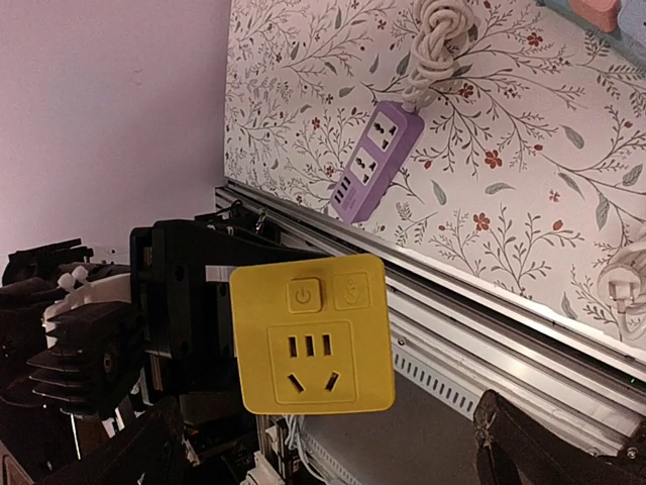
Does the purple power strip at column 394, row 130 appear on the right-hand side relative to the gripper?

yes

What planar move lines the claw up with the yellow cube adapter, no forward motion, in millimeters? Digits only. Count right and up as positive.

-5, 5

Forward gap along the gripper's axis between gripper tips and the purple power strip, in millimeters? Digits only.

301

